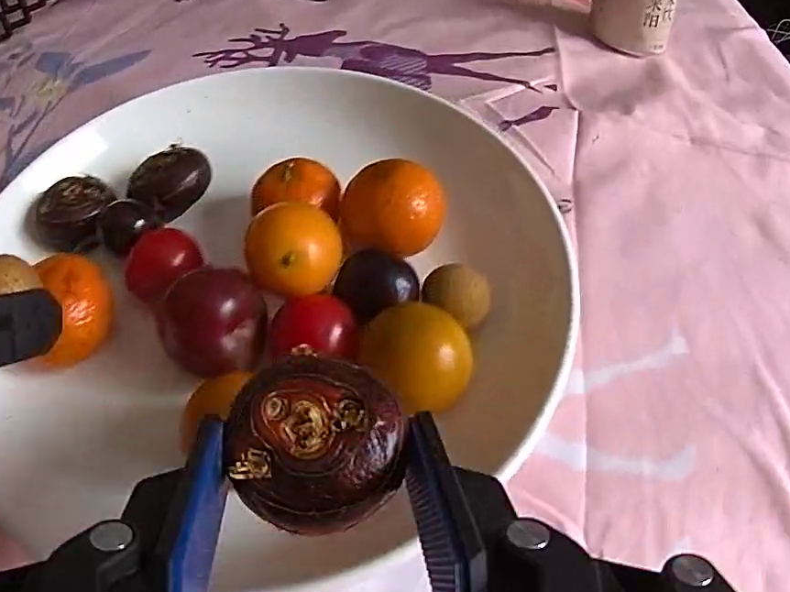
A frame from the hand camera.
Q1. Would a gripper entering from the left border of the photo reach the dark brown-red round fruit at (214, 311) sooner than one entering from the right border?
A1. Yes

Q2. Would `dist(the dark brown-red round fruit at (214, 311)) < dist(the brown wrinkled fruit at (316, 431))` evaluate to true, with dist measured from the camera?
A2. No

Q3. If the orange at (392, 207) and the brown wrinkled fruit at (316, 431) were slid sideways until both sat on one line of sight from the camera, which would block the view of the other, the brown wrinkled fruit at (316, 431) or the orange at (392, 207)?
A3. The brown wrinkled fruit

